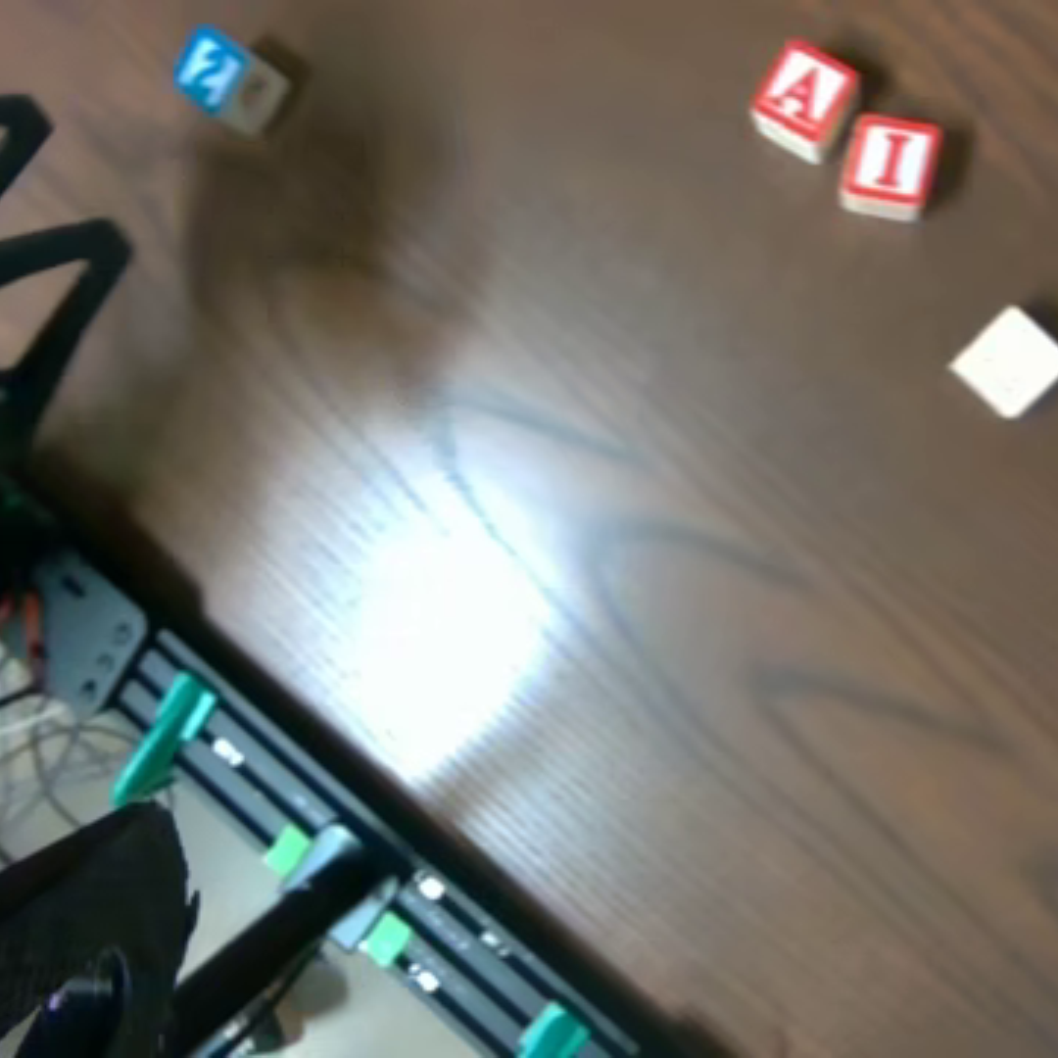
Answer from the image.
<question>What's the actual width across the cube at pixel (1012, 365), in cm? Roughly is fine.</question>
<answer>3 centimeters.</answer>
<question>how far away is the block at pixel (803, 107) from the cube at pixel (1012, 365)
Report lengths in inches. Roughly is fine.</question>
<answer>5 inches.</answer>
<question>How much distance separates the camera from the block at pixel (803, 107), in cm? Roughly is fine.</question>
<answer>36 centimeters.</answer>
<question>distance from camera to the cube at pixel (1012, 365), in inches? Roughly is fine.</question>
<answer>14 inches.</answer>
